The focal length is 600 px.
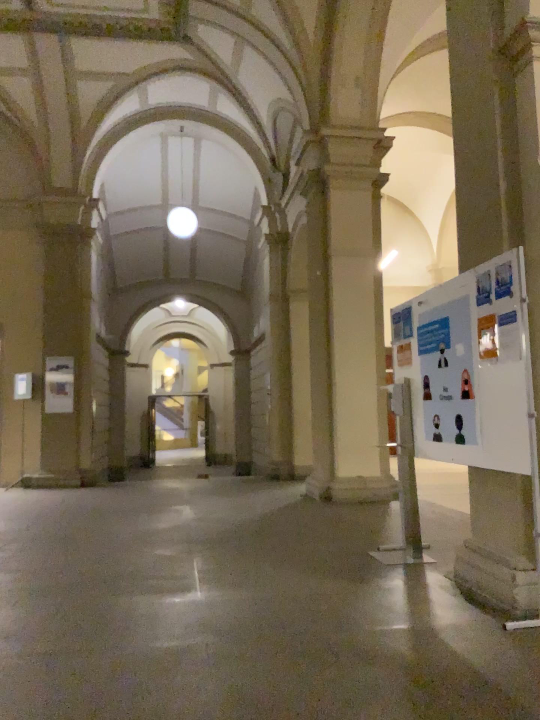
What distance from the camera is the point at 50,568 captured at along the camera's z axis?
425 centimetres

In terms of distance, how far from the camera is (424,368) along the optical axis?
4.35 m

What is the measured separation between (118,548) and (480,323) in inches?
128

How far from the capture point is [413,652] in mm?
2691

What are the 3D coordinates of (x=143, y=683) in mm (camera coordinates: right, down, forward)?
(-511, 1349, 2447)

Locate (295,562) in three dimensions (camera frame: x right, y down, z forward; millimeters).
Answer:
(190, 1507, 4305)

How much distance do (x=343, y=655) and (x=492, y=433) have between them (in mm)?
1576

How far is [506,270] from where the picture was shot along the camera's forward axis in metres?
3.39

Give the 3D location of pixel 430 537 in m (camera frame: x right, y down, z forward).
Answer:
(1.32, 1.51, 4.91)

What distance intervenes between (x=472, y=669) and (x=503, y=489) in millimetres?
1245

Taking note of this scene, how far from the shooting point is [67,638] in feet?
9.63

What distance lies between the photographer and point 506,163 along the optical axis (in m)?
3.52

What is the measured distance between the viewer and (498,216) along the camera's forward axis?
351cm

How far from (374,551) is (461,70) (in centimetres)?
347

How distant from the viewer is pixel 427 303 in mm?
4285

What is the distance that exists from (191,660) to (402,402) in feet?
9.21

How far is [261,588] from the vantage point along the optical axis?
3.70m
